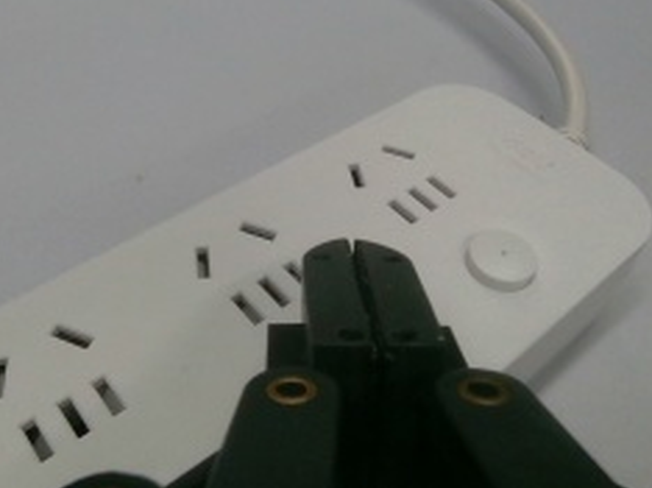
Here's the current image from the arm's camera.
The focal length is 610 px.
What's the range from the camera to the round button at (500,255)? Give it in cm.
Maybe 12 cm.
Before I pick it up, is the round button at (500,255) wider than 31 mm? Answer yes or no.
No.
